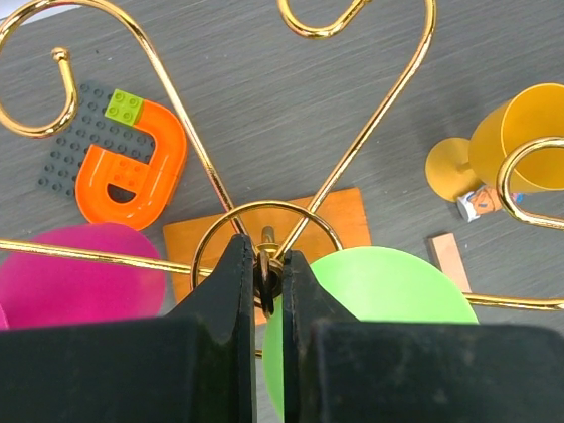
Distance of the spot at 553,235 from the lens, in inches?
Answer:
19.4 inches
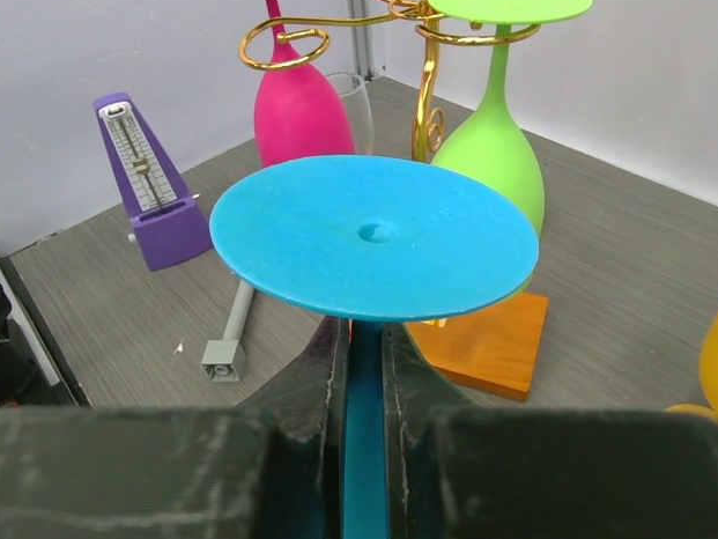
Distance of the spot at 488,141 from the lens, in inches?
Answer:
10.5 inches
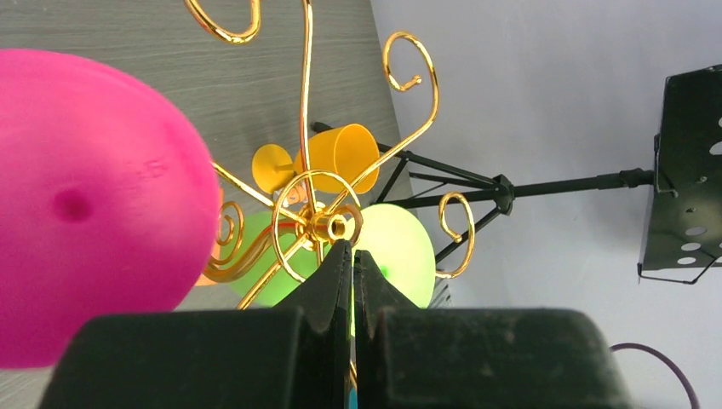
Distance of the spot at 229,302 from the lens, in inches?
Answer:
19.2 inches
